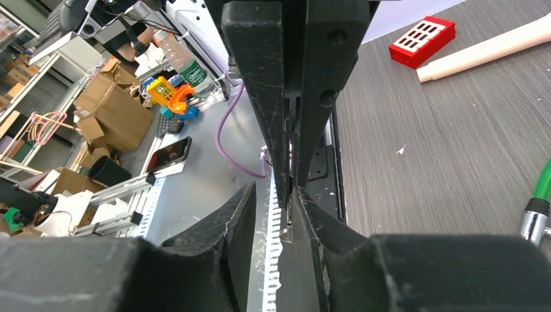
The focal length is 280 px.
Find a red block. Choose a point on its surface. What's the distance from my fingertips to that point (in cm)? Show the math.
Where the fingertips would meet: at (271, 188), depth: about 14.9 cm
Red block: at (431, 34), depth: about 51.1 cm
Ahead = object depth - fingertip depth = 51.1 - 14.9 = 36.2 cm
Right of the fingertips: about 28.6 cm
Down from the fingertips: about -24.2 cm
Total distance = sqrt(ahead^2 + right^2 + down^2) = sqrt(36.2^2 + 28.6^2 + (-24.2)^2) = 52.1 cm
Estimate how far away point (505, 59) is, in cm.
44.3
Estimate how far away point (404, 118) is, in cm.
47.9
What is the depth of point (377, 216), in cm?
41.1
